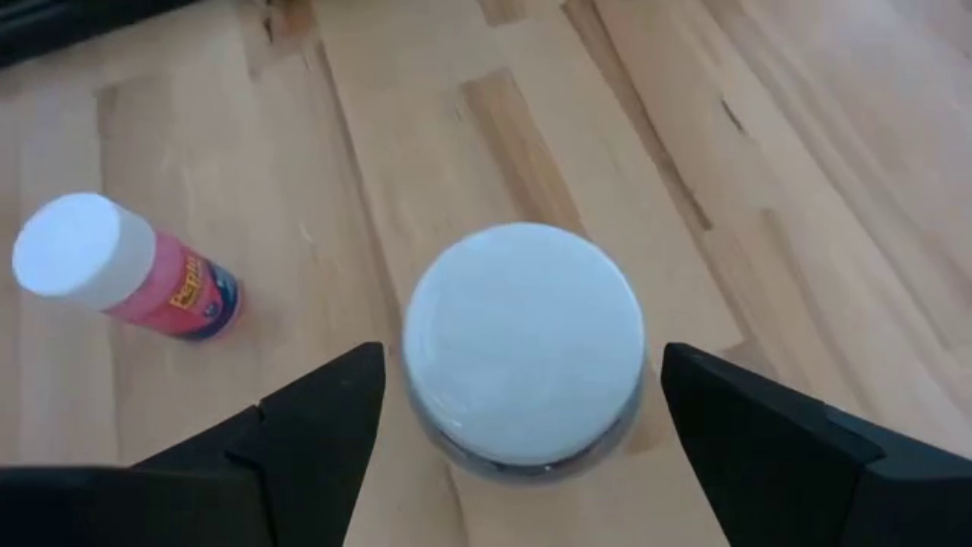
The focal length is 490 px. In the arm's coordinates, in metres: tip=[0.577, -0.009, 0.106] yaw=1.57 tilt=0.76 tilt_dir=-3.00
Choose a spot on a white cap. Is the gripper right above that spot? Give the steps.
White cap: at (125, 274)
Going straight down, the gripper lands at: (539, 418)
Gap right in the picture ≈ -0.142 m
Gap up in the picture ≈ 0.043 m
Picture right, in the arm's axes = (cos(yaw), sin(yaw)) = (cos(1.57), sin(1.57)) = (0.001, 1.000)
Picture up, in the arm's axes = (-sin(yaw), cos(yaw)) = (-1.000, 0.001)
Move = gap right · picture right + gap up · picture up = -0.142 · (0.001, 1.000) + 0.043 · (-1.000, 0.001) = (-0.043, -0.142) m
New position = tip + move = (0.577, -0.009) + (-0.043, -0.142) = (0.534, -0.151) m
Distance to move = √((-0.043)² + (-0.142)²) = 0.148 m
Lined up (within 0.02 m)? 0.148 ≥ 0.02, so no
